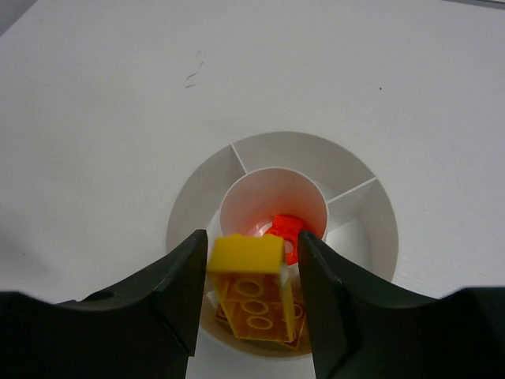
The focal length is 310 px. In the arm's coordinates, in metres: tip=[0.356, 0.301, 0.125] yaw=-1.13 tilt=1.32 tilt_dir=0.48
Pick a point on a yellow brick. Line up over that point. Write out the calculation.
Yellow brick: pixel (254, 296)
Where the gripper would land: (280, 287)
Gap right in the picture ≈ 0.001 m
Gap up in the picture ≈ -0.027 m
Picture right, in the arm's axes = (cos(yaw), sin(yaw)) = (cos(-1.13), sin(-1.13)) = (0.427, -0.904)
Picture up, in the arm's axes = (-sin(yaw), cos(yaw)) = (0.904, 0.427)
Move = gap right × picture right + gap up × picture up = 0.001 × (0.427, -0.904) + (-0.027) × (0.904, 0.427) = (-0.024, -0.012) m
New position = tip + move = (0.356, 0.301) + (-0.024, -0.012) = (0.332, 0.289) m
Length of the move = √((-0.024)² + (-0.012)²) = 0.027 m
Already lined up (within 0.02 m)? 0.027 ≥ 0.02, so no
